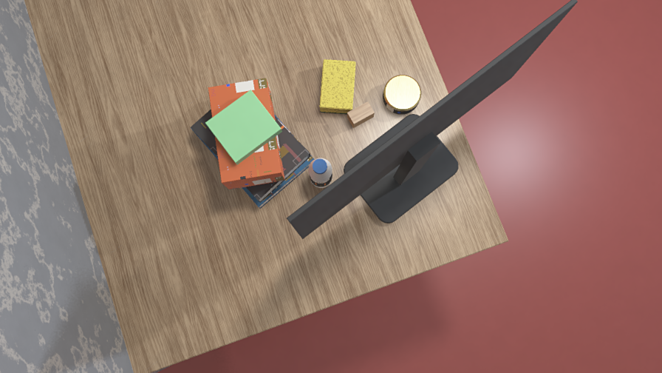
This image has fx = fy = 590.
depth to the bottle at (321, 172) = 1.2 m.
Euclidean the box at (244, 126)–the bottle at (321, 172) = 0.2 m.
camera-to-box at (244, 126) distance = 1.2 m.
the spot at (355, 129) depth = 1.3 m.
